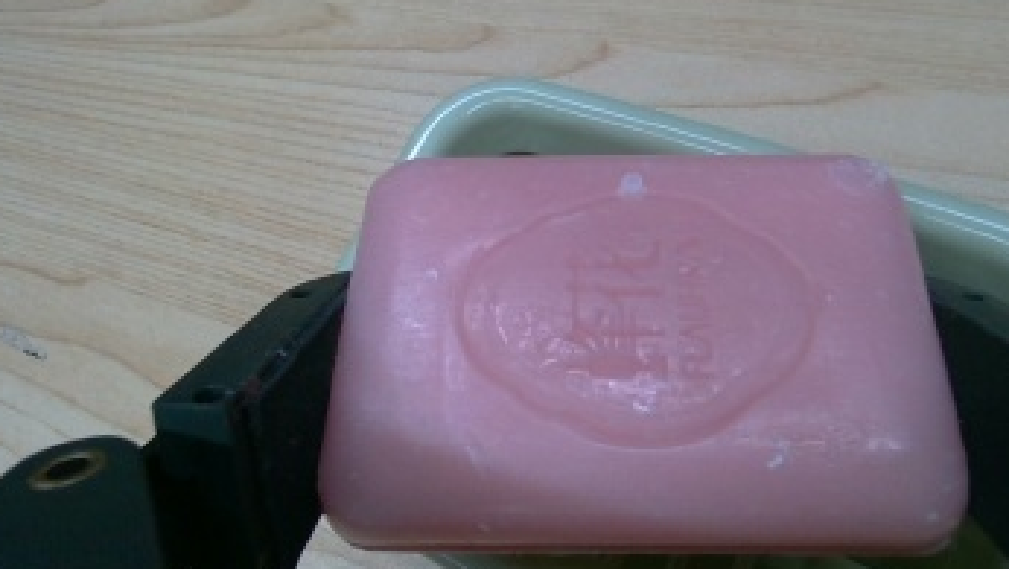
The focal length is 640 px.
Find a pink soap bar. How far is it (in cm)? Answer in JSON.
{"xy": [640, 377], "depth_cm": 7.2}
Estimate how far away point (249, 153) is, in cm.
17.3
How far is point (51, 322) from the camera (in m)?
0.17
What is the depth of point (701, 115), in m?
0.15
